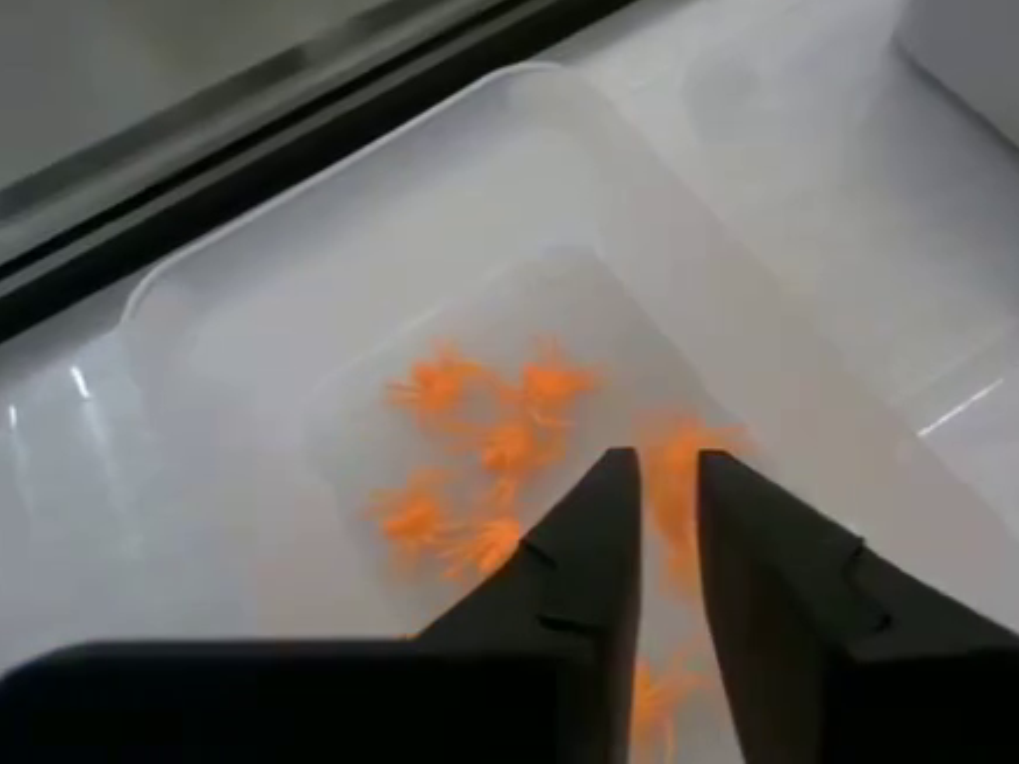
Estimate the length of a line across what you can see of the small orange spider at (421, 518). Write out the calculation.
True size ≈ 2.0 cm
Opposite edges: (404, 486), (437, 548)
Apparent size = √((437 − 404)² + (548 − 486)²) = 70 px
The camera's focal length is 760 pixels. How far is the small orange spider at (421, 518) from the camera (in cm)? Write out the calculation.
Distance from the camera = focal length × true size ÷ apparent size = 760 × 2.0 ÷ 70 = 21.7 cm
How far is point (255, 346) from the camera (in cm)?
24.4
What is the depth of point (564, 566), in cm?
7.0
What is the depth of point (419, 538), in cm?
21.2
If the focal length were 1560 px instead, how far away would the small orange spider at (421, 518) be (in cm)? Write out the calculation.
Distance from the camera = focal length × true size ÷ apparent size = 1560 × 2.0 ÷ 70 = 44.6 cm
